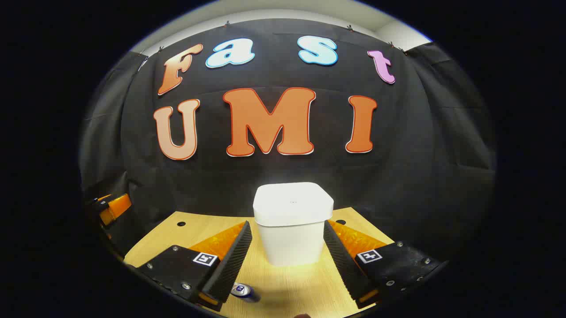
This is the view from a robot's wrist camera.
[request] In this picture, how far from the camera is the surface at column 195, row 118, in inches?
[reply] It's roughly 18.1 inches from the lens.
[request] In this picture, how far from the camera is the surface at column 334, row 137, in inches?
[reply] It's roughly 21.9 inches from the lens.
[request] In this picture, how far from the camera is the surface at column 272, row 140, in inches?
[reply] It's roughly 20.8 inches from the lens.
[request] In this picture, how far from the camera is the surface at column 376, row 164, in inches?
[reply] It's roughly 24.9 inches from the lens.
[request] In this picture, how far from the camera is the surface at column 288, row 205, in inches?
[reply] It's roughly 11.8 inches from the lens.
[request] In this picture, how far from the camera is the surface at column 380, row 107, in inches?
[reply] It's roughly 20.3 inches from the lens.
